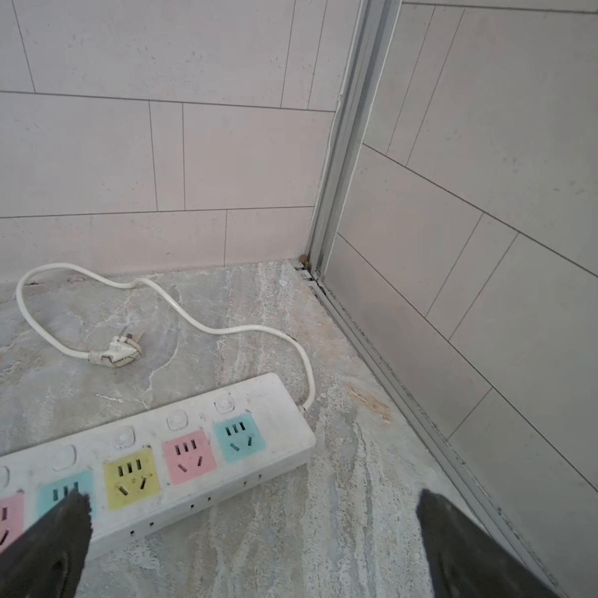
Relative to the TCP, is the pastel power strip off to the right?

no

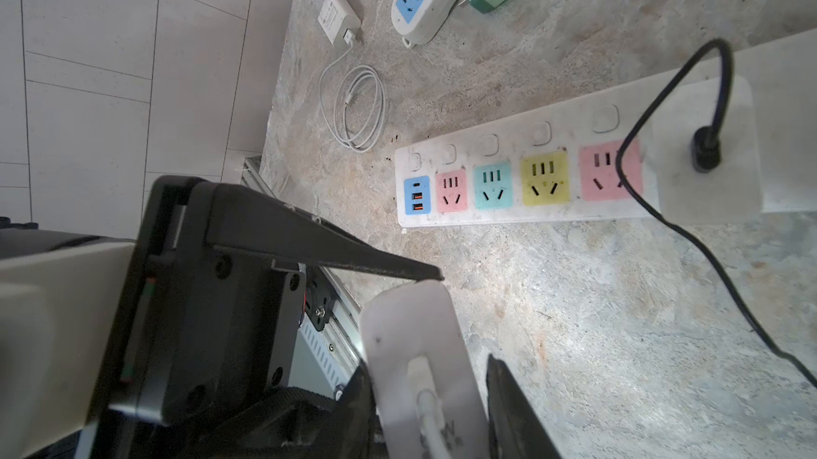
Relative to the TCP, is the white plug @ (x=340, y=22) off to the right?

no

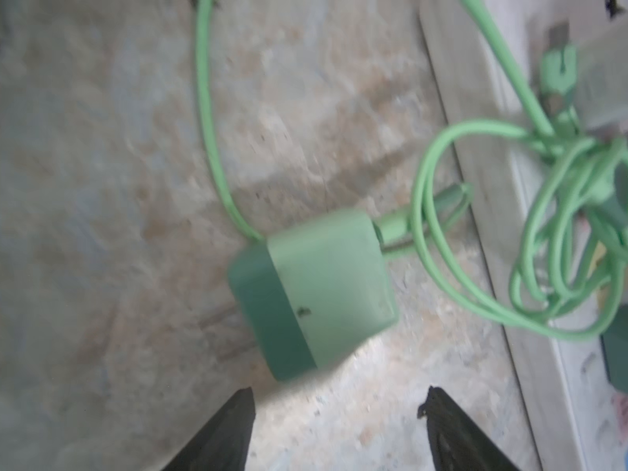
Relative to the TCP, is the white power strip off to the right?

yes

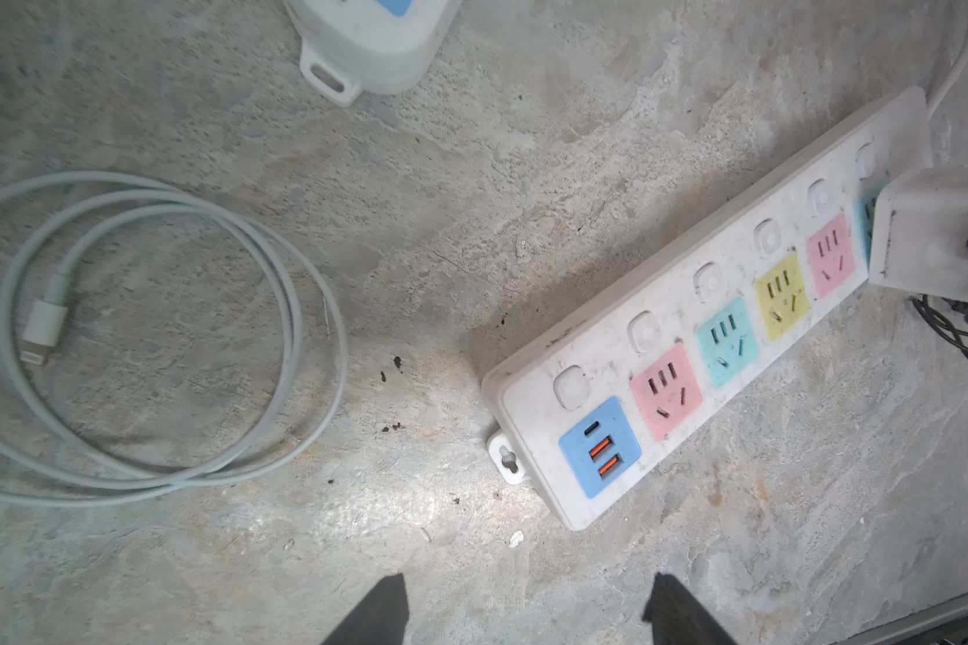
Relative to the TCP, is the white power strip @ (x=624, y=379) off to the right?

yes

